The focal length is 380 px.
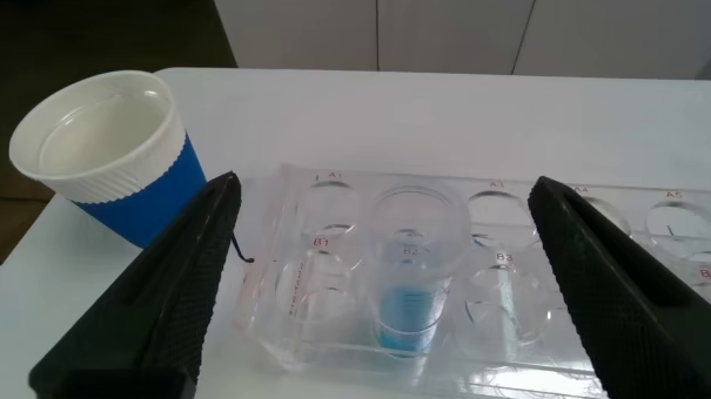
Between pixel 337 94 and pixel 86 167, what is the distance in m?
0.191

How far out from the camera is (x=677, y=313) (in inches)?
2.80

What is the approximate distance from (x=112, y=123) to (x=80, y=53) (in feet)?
7.101

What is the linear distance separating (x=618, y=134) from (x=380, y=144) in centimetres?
16.9

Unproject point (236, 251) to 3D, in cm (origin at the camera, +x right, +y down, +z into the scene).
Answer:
(-7.4, 3.3, 23.7)

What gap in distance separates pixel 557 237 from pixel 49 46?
8.370 feet

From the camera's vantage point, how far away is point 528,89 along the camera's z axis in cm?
30.1

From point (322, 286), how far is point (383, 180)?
0.056 m

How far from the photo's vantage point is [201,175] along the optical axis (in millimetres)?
228

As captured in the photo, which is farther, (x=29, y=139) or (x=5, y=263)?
(x=5, y=263)

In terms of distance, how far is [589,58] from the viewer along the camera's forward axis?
0.927m

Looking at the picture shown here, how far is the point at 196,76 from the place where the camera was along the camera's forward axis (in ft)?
1.147

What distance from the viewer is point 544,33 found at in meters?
0.979

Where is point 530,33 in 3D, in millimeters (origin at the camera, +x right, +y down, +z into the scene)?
(464, -440, 1007)

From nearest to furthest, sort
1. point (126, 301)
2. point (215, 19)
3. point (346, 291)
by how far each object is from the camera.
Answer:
point (126, 301) < point (346, 291) < point (215, 19)

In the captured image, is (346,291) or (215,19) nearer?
(346,291)

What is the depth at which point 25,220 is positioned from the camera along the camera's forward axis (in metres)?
1.246

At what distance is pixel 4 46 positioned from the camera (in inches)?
75.89

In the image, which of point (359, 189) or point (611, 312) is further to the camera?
point (359, 189)

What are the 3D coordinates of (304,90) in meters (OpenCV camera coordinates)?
(-0.043, -0.093, 0.324)

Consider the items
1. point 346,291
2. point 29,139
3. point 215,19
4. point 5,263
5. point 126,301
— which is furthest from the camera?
point 215,19

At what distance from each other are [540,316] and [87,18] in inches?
103.62

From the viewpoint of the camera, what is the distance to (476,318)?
173 millimetres
